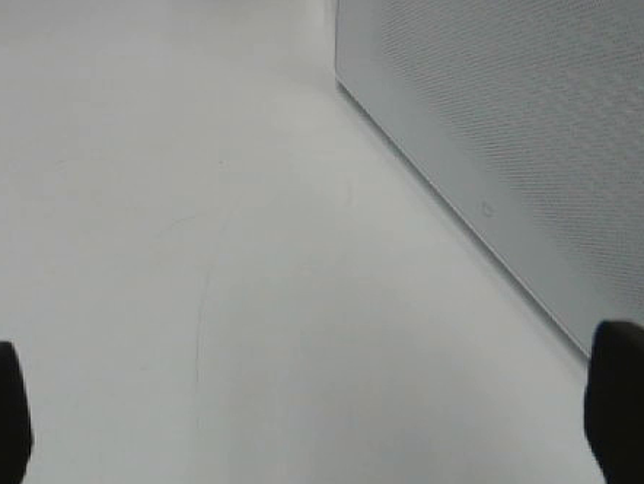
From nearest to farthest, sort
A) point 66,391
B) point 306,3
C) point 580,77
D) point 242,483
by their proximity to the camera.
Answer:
point 580,77
point 242,483
point 66,391
point 306,3

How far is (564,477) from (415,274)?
0.451 feet

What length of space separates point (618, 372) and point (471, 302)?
0.318 metres

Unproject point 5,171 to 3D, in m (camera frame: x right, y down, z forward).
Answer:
(-0.218, -0.049, 0.493)

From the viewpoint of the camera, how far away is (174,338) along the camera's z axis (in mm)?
410

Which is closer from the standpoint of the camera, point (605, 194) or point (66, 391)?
point (605, 194)

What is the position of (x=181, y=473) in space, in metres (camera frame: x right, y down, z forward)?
(-0.070, 0.115, 0.361)

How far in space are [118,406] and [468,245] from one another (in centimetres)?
22.8

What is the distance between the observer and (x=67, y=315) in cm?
41.9

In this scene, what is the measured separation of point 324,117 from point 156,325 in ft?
0.676

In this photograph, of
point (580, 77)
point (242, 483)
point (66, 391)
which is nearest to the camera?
point (580, 77)

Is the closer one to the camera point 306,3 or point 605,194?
point 605,194

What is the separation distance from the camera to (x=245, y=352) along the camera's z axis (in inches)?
15.96

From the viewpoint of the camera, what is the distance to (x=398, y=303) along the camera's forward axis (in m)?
0.427

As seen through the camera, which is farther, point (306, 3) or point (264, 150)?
point (306, 3)

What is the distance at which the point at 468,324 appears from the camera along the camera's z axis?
0.418 metres

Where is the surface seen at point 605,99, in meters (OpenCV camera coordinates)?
(0.124, -0.062, 0.318)

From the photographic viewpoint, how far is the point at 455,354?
1.330 feet

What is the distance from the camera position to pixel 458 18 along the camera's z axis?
1.272ft

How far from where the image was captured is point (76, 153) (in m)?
0.504

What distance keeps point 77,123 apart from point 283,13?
7.97 inches

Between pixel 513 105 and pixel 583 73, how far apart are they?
0.053 meters

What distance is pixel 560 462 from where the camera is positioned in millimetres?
368
